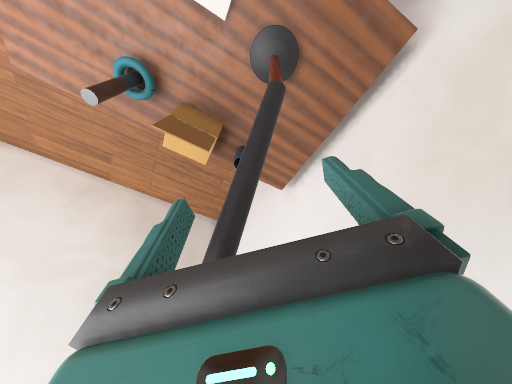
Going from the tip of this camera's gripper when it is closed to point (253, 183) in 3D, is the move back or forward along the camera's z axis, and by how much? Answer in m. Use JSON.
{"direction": "forward", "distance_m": 0.044}

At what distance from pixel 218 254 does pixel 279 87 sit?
0.219 m

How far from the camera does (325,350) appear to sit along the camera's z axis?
3.8 centimetres

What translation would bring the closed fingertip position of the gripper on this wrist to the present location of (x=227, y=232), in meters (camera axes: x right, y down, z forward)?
(-0.024, 0.039, 0.020)

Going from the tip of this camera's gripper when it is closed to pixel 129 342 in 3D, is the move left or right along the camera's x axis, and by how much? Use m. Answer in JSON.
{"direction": "left", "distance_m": 0.033}

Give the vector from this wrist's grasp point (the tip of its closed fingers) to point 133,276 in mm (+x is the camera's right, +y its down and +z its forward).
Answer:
(-58, 43, -61)

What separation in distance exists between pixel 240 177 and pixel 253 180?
0.014m

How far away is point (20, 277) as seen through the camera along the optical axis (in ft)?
4.032

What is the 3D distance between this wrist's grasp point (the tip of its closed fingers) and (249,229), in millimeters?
1092

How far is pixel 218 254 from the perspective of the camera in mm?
165

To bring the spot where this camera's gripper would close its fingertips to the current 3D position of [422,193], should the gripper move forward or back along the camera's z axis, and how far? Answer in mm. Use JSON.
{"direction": "forward", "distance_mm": 211}

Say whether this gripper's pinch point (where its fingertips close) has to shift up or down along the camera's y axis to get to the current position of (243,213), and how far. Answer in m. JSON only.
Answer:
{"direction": "down", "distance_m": 0.023}

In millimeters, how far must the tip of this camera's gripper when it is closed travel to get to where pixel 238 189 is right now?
40

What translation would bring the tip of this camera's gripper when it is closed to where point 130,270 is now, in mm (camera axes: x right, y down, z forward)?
(-62, 42, -57)

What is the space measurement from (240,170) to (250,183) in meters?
0.018

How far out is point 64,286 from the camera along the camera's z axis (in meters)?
1.297

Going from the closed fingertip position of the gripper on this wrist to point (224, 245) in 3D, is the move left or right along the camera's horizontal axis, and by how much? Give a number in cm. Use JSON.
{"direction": "left", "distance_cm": 2.6}

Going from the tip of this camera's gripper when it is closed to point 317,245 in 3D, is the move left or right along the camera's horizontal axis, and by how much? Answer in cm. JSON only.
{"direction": "right", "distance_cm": 2.1}

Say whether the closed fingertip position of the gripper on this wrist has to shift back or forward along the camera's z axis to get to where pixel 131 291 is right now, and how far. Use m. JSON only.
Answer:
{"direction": "back", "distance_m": 0.086}

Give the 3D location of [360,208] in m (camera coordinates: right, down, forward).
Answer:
(0.053, 0.008, 0.097)
